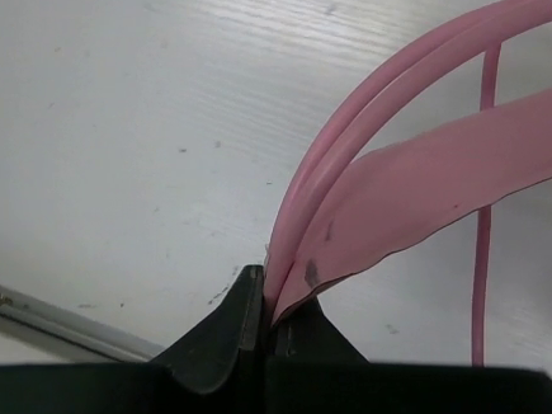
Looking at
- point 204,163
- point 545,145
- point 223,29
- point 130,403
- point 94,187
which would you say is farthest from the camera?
point 94,187

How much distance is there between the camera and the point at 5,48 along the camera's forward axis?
35.8 centimetres

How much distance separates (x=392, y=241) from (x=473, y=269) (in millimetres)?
233

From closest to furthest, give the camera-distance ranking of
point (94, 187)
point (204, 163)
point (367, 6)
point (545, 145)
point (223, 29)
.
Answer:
point (545, 145)
point (367, 6)
point (223, 29)
point (204, 163)
point (94, 187)

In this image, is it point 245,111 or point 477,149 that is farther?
point 245,111

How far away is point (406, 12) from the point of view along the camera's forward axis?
0.285m

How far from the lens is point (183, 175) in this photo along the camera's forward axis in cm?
35.0

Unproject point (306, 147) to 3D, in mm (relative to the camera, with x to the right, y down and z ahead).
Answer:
(20, -38, 321)

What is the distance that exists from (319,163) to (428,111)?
8.09 inches

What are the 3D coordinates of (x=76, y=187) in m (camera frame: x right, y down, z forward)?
(-0.147, -0.014, 0.375)

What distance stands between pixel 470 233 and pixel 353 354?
252mm

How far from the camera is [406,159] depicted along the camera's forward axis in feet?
0.384

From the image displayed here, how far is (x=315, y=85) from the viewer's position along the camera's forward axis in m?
0.310

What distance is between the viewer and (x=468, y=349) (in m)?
0.330

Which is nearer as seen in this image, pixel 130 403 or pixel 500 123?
pixel 130 403

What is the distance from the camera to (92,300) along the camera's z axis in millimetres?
401

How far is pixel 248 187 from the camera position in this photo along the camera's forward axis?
1.114 ft

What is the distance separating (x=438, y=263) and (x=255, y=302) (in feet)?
0.771

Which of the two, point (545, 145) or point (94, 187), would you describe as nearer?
point (545, 145)

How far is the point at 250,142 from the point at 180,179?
2.30 inches

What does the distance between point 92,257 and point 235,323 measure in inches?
12.59

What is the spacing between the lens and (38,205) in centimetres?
38.8

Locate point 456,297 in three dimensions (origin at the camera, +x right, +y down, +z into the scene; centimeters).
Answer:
(11.9, 6.0, 32.3)
